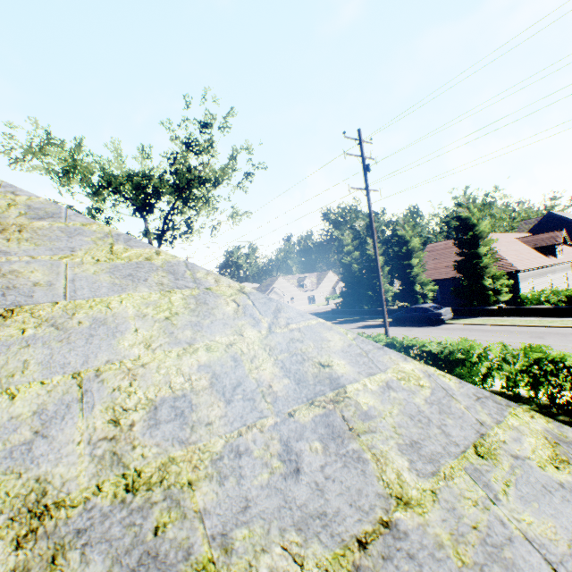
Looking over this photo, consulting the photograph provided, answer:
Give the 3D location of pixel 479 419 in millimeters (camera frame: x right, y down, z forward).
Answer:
(724, 500, 1070)

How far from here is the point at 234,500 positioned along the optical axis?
68 centimetres

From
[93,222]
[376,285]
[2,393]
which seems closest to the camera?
[2,393]

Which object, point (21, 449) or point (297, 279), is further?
point (297, 279)

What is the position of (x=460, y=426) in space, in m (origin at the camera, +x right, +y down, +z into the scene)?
(0.62, 0.50, 1.02)

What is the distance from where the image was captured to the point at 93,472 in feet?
2.16

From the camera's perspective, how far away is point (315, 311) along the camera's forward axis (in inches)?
1943

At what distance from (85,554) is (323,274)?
2944 inches

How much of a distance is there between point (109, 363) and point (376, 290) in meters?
35.1

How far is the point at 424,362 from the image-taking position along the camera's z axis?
10875 millimetres

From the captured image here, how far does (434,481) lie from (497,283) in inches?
1169

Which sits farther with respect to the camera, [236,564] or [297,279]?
[297,279]

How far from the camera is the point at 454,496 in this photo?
31.9 inches

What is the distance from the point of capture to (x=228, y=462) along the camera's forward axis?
0.74 m

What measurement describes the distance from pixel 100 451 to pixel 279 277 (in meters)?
64.7

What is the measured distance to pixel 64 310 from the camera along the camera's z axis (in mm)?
1033

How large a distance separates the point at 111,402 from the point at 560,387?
1082cm

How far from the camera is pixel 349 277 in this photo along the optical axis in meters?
37.5

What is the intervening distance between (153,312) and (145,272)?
0.30 meters

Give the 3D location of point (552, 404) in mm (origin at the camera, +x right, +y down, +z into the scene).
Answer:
(7433, 3300, 7969)

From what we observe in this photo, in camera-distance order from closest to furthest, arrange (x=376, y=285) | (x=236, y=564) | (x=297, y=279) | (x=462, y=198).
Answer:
(x=236, y=564), (x=462, y=198), (x=376, y=285), (x=297, y=279)

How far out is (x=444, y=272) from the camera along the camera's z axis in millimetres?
30766

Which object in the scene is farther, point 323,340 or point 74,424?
point 323,340
